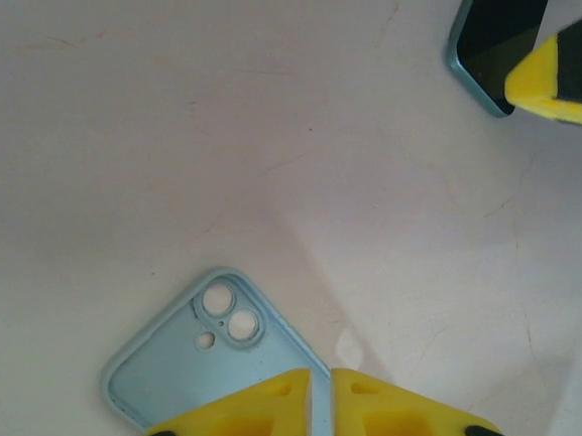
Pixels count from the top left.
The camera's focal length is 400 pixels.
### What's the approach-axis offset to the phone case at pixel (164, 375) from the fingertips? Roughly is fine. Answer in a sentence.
Projected onto the approach axis, the distance from the fingertips to the phone case at pixel (164, 375) comes to 6 centimetres.

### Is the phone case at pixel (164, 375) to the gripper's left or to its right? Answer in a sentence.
To line up with the phone case at pixel (164, 375), the gripper must shift left.

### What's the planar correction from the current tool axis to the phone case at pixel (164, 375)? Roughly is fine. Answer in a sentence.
The alignment correction needed for the phone case at pixel (164, 375) in gripper coordinates is 7 centimetres left and 5 centimetres down.

